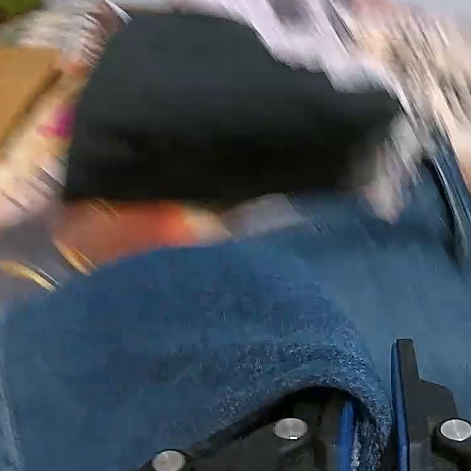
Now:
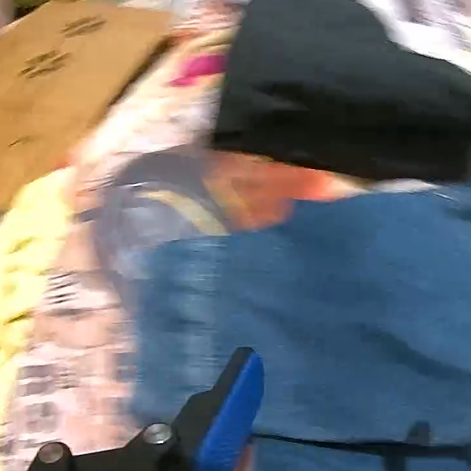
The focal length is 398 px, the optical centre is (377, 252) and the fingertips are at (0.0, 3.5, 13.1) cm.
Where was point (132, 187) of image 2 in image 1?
out of view
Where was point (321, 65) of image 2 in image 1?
[167, 100]
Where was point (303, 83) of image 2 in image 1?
[148, 123]
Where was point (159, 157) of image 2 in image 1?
[17, 224]
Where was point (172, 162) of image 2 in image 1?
[28, 227]
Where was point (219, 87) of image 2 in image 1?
[70, 139]
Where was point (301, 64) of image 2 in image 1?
[148, 102]
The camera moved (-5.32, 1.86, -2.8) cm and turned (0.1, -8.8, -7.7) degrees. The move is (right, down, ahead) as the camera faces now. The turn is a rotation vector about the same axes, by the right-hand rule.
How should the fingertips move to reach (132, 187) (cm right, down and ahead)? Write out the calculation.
Same point in image 1: out of view, so can't triangulate
Estimated depth ≈ 22.1 cm
Right of the camera ≈ -15.9 cm
Down from the camera ≈ -4.2 cm
Offset = (right, down, depth) - fingertips = (-15.9, -4.2, 22.1) - (0.0, 3.5, 13.1) = (-15.9, -7.7, 9.0) cm
Between the fingers? no
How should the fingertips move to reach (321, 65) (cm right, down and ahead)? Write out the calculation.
Same point in image 1: (167, 100)
Lens distortion: too large to triangulate
Estimated depth ≈ 25.9 cm
Right of the camera ≈ -4.0 cm
Down from the camera ≈ -13.3 cm
Offset = (right, down, depth) - fingertips = (-4.0, -13.3, 25.9) - (0.0, 3.5, 13.1) = (-4.0, -16.8, 12.8) cm
Between the fingers? no
